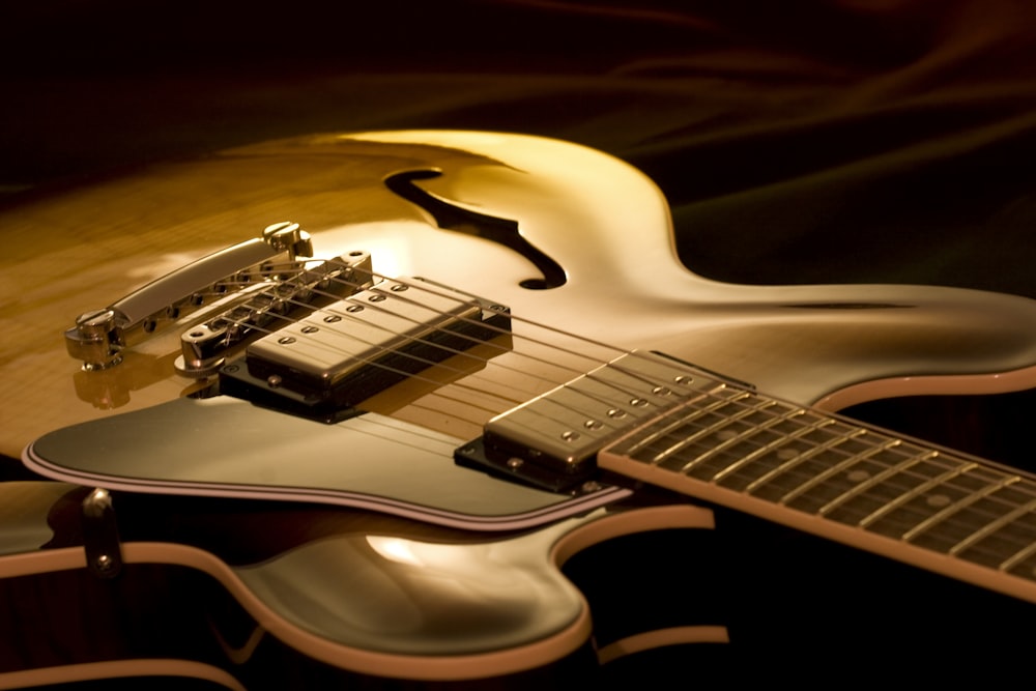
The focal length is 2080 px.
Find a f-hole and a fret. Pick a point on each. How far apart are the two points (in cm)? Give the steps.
F-hole: at (477, 226), depth ≈ 78.1 cm
Fret: at (743, 441), depth ≈ 59.3 cm
Offset across the image ≈ 10.7 cm
Depth offset = 78.1 − 59.3 = 18.8 cm
Total distance = √(offset across the image² + depth offset²) = √(10.7² + 18.8²) = 21.6 cm
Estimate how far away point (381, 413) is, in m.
0.64
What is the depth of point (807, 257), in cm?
92.0
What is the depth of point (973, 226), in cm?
91.4
